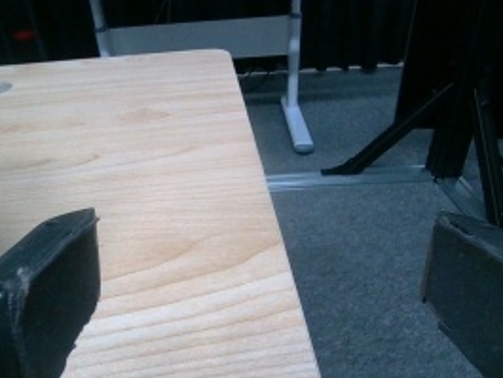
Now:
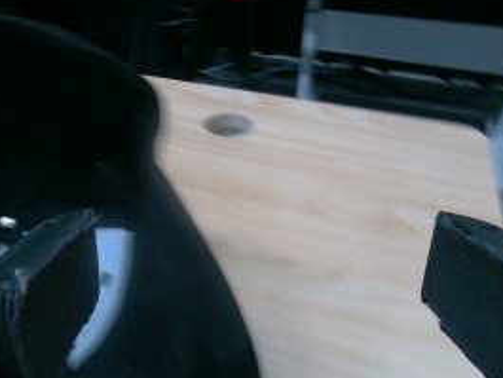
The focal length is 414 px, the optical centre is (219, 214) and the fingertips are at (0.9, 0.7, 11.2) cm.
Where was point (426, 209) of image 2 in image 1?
[179, 99]
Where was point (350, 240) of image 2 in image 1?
[107, 133]
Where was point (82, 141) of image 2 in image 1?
out of view
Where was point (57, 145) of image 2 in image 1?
out of view
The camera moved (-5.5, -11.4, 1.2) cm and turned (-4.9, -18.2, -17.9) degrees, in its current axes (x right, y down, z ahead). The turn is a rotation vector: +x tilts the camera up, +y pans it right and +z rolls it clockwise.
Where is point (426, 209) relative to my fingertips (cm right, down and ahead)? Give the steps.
In image 1: (179, 99)
Lens distortion: small
Without the rotation = (179, 99) rotated by (4.9, 18.2, 17.9) degrees = (357, 69)
Disparity in y = 69 - 209 = -140 px
Pixels from centre = 69 - 214 = -145 px
Depth = (focal length * move down - pixels from centre * move ahead) / disparity = (414 * (-11.4) - (-145) * 1.2) / (-140) = (-4719.6 - (-174)) / (-140) = -4545.6 / (-140) = 32.5 cm
Right of the camera = (x - centre x) * depth / focal length = (426 - 219) * 32.5 / 414 = 16.2 cm
Down from the camera = (y - centre y) * depth / focal length = (209 - 214) * 32.5 / 414 = -0.4 cm
From the fingertips = (right, down, depth) - fingertips = (16.2, -0.4, 32.5) - (0.9, 0.7, 11.2) = (15.3, -1.1, 21.3) cm
Between the fingers? no
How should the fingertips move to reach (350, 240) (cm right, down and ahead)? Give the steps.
In image 1: (107, 133)
Lens distortion: small
Without the rotation = (107, 133) rotated by (4.9, 18.2, 17.9) degrees = (274, 88)
Disparity in y = 88 - 240 = -152 px
Pixels from centre = 88 - 214 = -126 px
Depth = (focal length * move down - pixels from centre * move ahead) / disparity = (414 * (-11.4) - (-126) * 1.2) / (-152) = (-4719.6 - (-151.2)) / (-152) = -4568.4 / (-152) = 30.1 cm
Right of the camera = (x - centre x) * depth / focal length = (350 - 219) * 30.1 / 414 = 9.5 cm
Down from the camera = (y - centre y) * depth / focal length = (240 - 214) * 30.1 / 414 = 1.9 cm
From the fingertips = (right, down, depth) - fingertips = (9.5, 1.9, 30.1) - (0.9, 0.7, 11.2) = (8.6, 1.2, 18.9) cm
Between the fingers? no
